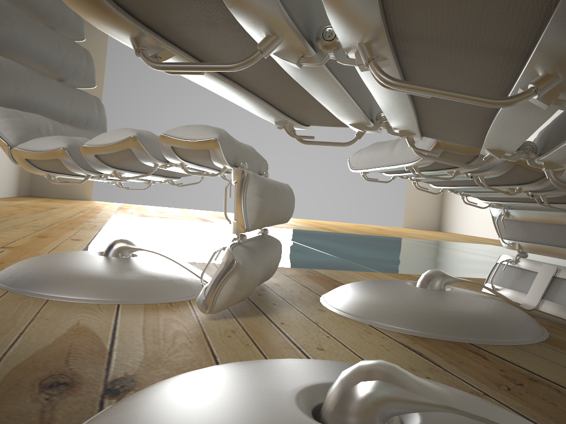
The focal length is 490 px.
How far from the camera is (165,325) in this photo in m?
0.89

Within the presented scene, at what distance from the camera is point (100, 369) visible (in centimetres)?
65

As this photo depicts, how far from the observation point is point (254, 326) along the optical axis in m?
0.95

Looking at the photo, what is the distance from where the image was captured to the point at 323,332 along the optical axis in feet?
3.12

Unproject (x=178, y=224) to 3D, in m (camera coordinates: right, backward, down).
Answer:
(-0.75, -3.49, 0.20)

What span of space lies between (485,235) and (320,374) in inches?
270

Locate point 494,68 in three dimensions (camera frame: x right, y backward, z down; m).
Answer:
(0.12, -0.28, -0.07)

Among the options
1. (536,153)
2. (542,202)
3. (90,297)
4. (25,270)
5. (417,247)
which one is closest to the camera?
(536,153)

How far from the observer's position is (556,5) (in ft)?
0.65

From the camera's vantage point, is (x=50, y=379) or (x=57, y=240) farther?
(x=57, y=240)

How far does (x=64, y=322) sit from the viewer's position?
0.85 m

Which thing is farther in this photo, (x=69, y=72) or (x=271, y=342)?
(x=69, y=72)

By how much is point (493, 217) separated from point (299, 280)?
0.65 m

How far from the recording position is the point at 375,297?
1.14 metres

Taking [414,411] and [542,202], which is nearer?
[414,411]

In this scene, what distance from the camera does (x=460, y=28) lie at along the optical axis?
243 mm

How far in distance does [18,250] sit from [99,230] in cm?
93

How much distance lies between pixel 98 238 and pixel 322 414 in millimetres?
1913

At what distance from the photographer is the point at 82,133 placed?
1303 mm

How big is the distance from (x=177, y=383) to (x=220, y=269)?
0.46 m

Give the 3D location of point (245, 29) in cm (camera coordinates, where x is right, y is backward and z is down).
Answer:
(-2, -30, -10)

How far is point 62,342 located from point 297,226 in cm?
417

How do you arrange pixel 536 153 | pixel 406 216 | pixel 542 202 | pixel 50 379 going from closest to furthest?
pixel 536 153 → pixel 50 379 → pixel 542 202 → pixel 406 216
